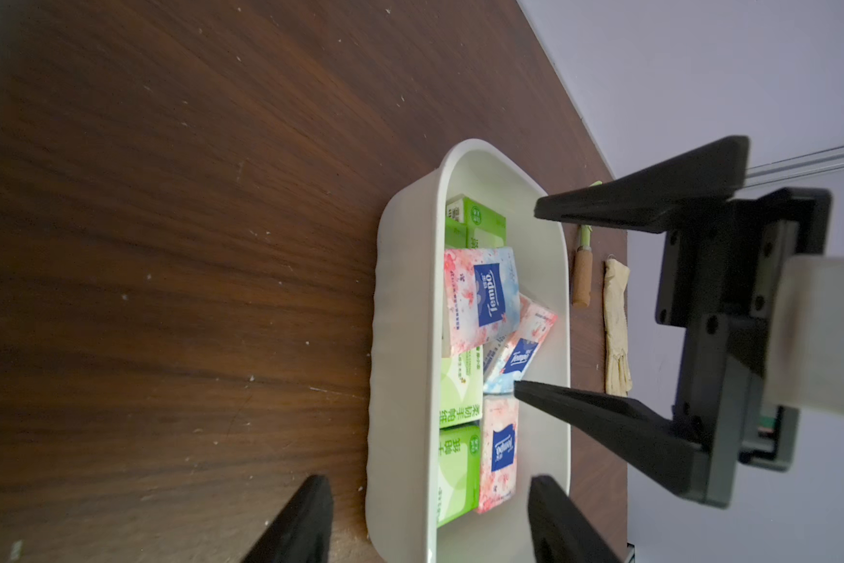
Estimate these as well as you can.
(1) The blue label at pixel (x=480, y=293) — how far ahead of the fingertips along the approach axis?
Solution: Still 4.2 inches.
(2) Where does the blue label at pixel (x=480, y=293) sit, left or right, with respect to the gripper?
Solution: Right for the blue label at pixel (x=480, y=293).
